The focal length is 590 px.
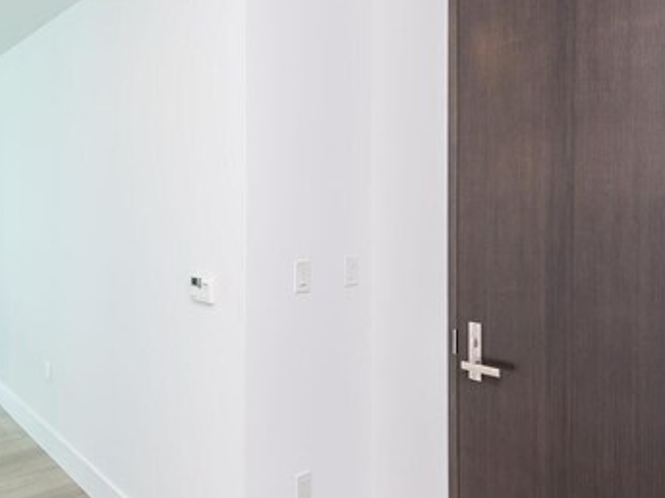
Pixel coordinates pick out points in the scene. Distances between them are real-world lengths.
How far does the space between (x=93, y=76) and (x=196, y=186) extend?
1.19 metres

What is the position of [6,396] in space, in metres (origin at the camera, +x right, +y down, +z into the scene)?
(-2.29, 1.03, 4.10)

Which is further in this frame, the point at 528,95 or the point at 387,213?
the point at 387,213

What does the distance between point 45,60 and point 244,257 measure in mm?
2383

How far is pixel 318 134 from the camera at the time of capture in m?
2.18

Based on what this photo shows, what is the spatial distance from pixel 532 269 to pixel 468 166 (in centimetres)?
40

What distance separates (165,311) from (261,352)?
0.58 m

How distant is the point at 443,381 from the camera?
219 cm

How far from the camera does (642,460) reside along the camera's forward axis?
1.70 metres

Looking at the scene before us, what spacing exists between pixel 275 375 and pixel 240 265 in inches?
16.4

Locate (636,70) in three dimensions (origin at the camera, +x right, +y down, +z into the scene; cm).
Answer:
(82, -49, 163)

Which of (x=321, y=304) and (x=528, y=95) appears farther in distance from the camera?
(x=321, y=304)

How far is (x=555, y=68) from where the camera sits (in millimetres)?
1791

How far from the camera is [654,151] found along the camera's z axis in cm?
162

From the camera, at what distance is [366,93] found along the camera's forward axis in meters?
2.34

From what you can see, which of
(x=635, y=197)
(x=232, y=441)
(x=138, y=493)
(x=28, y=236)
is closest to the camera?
(x=635, y=197)

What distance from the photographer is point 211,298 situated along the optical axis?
2.12 meters

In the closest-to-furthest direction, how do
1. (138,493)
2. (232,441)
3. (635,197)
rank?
(635,197) < (232,441) < (138,493)

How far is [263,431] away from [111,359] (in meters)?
1.12

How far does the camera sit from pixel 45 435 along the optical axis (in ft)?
11.6

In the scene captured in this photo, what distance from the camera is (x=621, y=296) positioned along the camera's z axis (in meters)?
1.71

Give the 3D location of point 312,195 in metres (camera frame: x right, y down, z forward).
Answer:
(-0.08, -0.20, 2.18)
